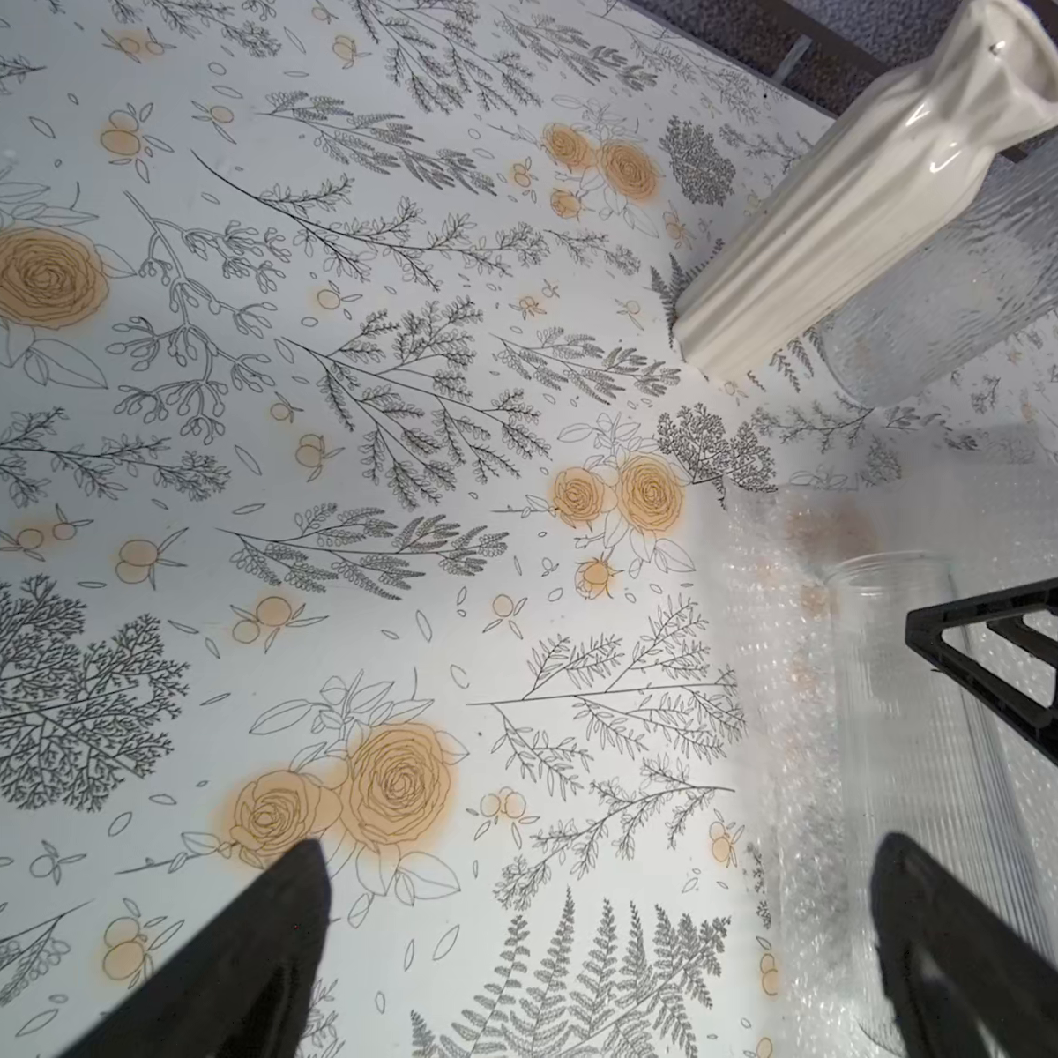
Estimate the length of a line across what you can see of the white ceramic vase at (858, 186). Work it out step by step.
Physical span ≈ 5.7 cm
Edge pixels: (819, 141), (913, 249)
Span in pixels = √((913 - 819)² + (249 - 141)²) = 143 px
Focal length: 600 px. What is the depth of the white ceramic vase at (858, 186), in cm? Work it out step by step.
Distance from the camera = focal length × physical span / span in pixels = 600 × 5.7 / 143 = 23.9 cm
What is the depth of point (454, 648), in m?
0.249
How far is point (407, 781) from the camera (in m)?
0.230
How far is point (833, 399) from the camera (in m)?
0.392
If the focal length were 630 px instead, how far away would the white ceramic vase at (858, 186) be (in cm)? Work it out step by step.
Distance from the camera = focal length × physical span / span in pixels = 630 × 5.7 / 143 = 25.1 cm
